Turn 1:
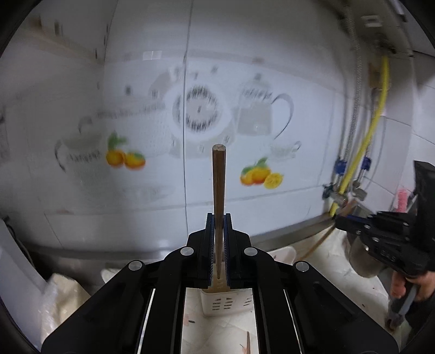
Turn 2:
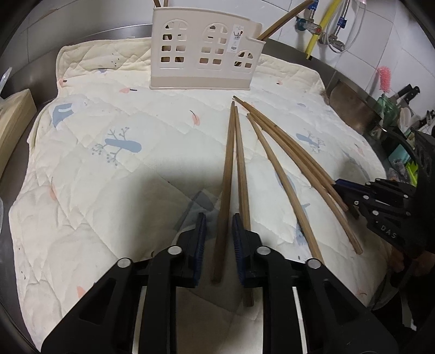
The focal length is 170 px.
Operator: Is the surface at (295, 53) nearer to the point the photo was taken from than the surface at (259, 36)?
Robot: no
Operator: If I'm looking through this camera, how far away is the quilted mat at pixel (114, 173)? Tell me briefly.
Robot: Roughly 13.3 cm from the viewpoint.
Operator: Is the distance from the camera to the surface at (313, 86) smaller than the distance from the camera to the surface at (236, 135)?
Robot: no
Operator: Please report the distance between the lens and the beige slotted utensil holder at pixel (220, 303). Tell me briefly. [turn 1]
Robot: Roughly 23.4 cm.
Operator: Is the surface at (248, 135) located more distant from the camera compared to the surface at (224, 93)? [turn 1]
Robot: yes
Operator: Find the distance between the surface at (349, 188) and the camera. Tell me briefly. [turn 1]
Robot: Around 41.8 cm.
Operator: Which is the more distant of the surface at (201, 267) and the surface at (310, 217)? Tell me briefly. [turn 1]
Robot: The surface at (310, 217), by depth.
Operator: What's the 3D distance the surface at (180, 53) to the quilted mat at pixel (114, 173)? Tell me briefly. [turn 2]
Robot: About 20.0 cm, straight-line.
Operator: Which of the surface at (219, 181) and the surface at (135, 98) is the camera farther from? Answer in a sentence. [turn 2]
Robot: That's the surface at (135, 98).
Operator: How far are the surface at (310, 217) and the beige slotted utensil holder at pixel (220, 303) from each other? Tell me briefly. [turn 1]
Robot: 35.2 cm or so.
